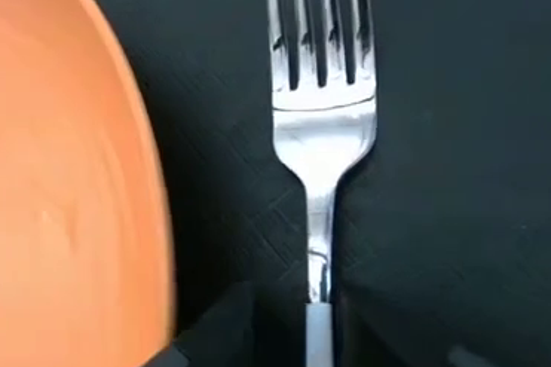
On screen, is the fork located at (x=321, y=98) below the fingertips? No.
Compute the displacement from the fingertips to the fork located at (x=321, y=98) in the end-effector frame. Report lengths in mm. Relative to the jaws and in their own frame, the fork located at (x=321, y=98) is 8 millimetres right, 42 millimetres up and 25 millimetres forward.
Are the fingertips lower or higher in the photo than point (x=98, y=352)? In the photo, the fingertips appear higher than point (x=98, y=352).
